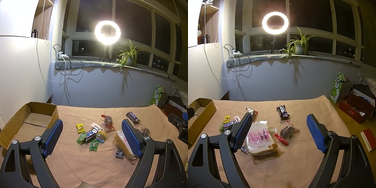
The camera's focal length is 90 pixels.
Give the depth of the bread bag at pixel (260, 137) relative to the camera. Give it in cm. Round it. approximately 23 centimetres
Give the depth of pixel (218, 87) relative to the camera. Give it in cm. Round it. approximately 66 centimetres
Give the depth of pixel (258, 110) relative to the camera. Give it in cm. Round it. approximately 39 centimetres
